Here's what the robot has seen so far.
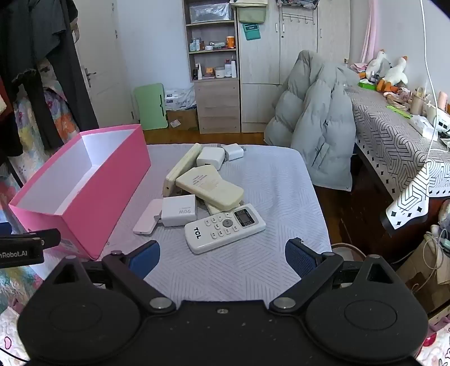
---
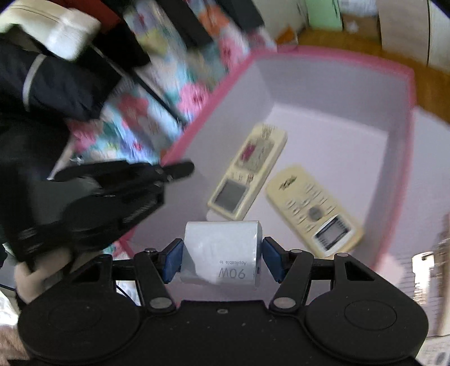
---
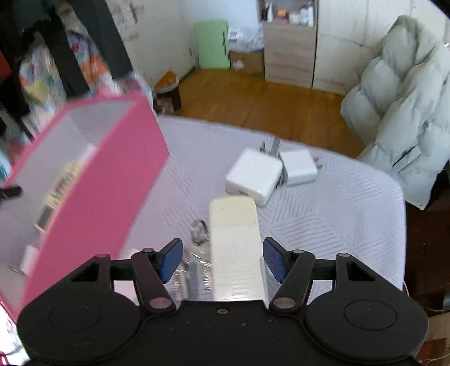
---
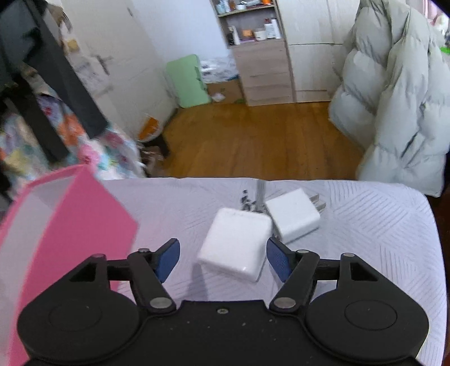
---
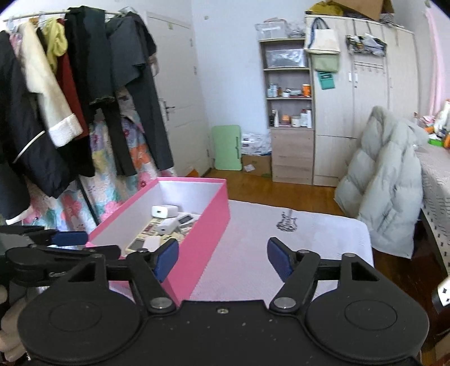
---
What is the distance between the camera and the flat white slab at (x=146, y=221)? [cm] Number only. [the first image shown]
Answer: 34.9
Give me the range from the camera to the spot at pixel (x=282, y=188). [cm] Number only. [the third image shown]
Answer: 26.0
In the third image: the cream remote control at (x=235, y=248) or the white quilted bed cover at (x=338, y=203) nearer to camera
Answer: cream remote control
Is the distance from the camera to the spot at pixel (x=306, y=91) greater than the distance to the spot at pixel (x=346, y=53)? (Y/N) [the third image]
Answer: Y
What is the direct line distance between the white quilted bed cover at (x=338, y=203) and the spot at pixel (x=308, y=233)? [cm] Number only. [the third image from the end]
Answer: 6.0
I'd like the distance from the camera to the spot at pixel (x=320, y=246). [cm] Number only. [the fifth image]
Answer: 41.3
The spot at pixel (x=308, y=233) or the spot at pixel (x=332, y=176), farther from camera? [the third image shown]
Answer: spot at pixel (x=332, y=176)
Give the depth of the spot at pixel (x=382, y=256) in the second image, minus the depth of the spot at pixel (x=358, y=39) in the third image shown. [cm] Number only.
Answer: -95.0
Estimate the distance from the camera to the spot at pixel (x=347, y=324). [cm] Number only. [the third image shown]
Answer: 4.2
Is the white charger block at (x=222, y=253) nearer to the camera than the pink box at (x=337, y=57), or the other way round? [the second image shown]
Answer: white charger block
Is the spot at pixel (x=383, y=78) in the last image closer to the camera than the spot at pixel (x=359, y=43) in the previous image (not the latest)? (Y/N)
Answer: N
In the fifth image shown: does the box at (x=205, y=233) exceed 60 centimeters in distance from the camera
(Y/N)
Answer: N
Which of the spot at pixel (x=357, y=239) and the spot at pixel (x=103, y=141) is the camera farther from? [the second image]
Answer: spot at pixel (x=103, y=141)
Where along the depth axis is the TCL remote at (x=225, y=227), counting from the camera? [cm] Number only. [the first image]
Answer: 32.8
